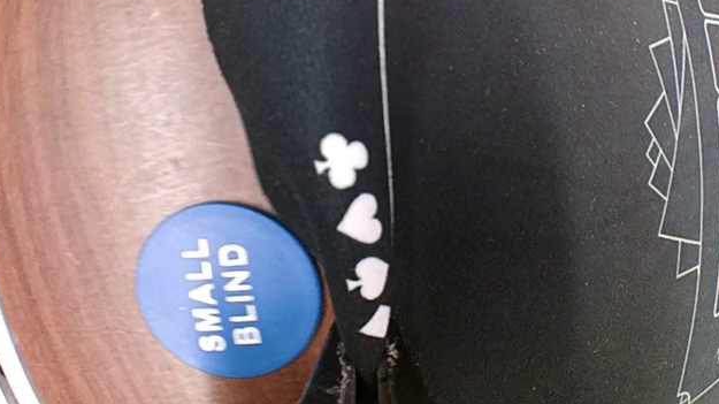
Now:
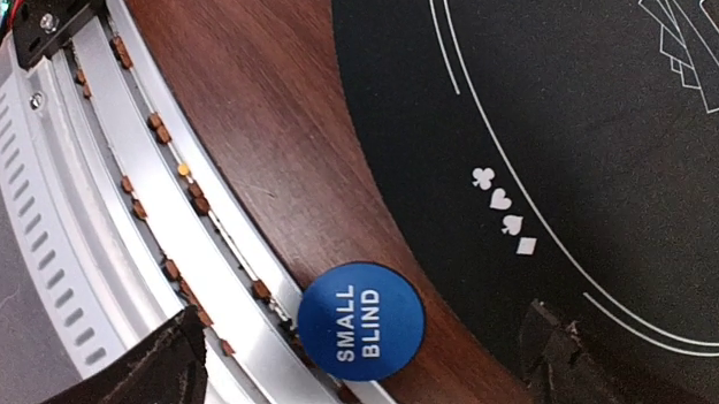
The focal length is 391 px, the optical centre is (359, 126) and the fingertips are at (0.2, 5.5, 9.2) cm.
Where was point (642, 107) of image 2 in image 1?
[579, 179]
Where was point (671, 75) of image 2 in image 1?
[641, 161]
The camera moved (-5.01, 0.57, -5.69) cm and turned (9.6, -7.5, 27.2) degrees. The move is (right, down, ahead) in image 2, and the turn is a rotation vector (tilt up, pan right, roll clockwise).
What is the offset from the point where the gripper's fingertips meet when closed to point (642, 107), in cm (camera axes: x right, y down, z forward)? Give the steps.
Match in image 1: (579, 179)
Lens distortion: too large to triangulate
Depth ~ 15.1 cm
Right of the camera ~ 13.3 cm
Down from the camera ~ -0.9 cm
Offset = (right, down, depth) - fingertips = (13.3, -0.9, 15.1) - (0.2, 5.5, 9.2) = (13.1, -6.4, 5.9) cm
If I closed now, would that point be between the fingertips? no
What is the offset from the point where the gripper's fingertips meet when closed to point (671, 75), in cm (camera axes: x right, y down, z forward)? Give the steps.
Match in image 1: (641, 161)
Lens distortion: too large to triangulate
Depth ~ 15.4 cm
Right of the camera ~ 15.9 cm
Down from the camera ~ -2.6 cm
Offset = (right, down, depth) - fingertips = (15.9, -2.6, 15.4) - (0.2, 5.5, 9.2) = (15.7, -8.1, 6.2) cm
If I closed now, would that point be between the fingertips? no
